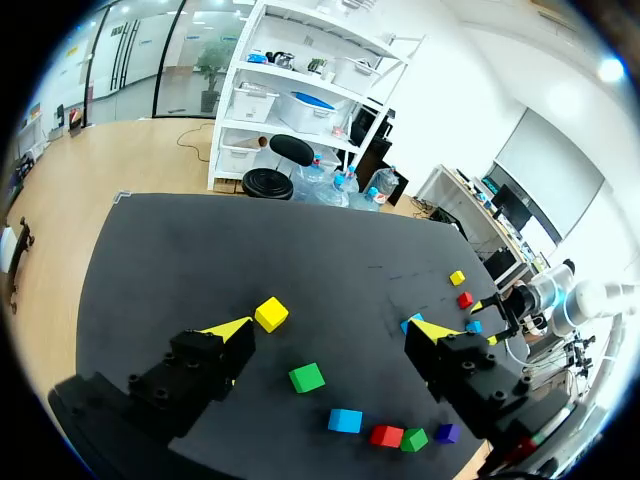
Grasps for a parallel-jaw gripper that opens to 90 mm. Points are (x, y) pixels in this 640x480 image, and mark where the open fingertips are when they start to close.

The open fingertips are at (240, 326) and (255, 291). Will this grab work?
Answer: No

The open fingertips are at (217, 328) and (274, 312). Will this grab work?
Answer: No

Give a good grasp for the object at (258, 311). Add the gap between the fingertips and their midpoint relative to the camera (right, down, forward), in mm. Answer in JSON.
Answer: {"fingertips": [[256, 304], [283, 332]], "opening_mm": 52, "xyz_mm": [-80, 98, 261]}

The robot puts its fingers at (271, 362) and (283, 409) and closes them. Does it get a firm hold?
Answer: No

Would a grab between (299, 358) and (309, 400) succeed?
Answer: Yes

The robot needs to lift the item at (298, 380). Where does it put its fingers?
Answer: [[285, 386], [321, 372]]

